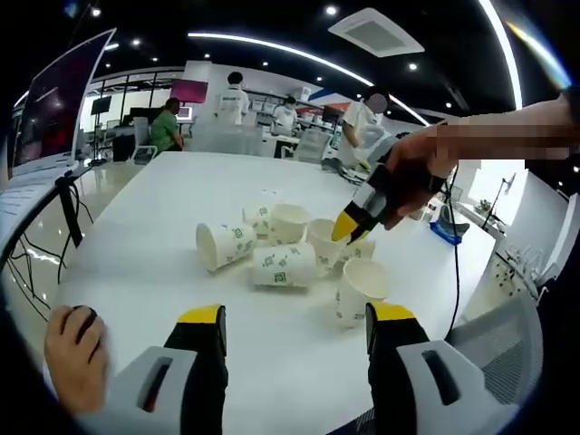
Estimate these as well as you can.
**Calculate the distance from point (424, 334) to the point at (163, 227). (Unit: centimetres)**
43.2 centimetres.

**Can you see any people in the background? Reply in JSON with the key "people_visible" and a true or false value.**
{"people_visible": true}

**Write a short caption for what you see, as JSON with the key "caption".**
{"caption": "Paper cups on a white table in a busy office, with a hand holding a yellow-tipped black gripper over them"}

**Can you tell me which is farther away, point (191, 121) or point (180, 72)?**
Point (180, 72).

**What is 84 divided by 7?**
It's 12.

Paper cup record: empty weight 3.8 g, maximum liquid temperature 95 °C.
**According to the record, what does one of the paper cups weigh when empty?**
An empty paper cup weighs 3.8 g.

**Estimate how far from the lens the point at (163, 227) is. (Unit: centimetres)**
33.3 centimetres.

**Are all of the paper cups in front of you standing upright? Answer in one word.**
No

